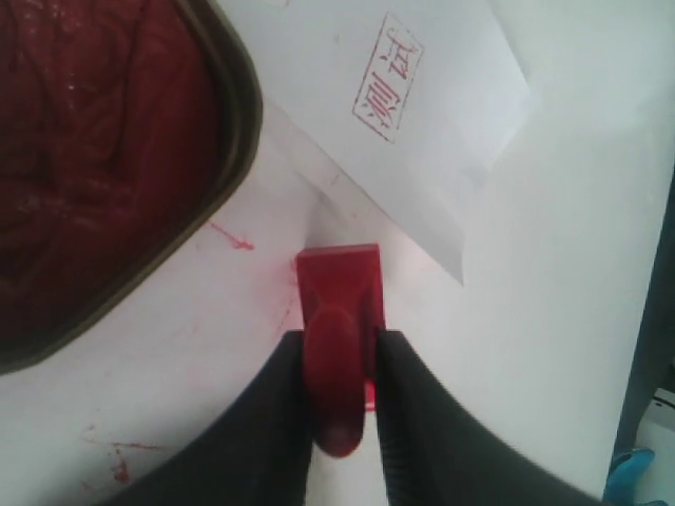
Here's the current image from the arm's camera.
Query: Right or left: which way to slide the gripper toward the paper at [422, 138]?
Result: Confirmed: right.
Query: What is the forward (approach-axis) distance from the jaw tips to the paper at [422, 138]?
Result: Approx. 7.7 centimeters.
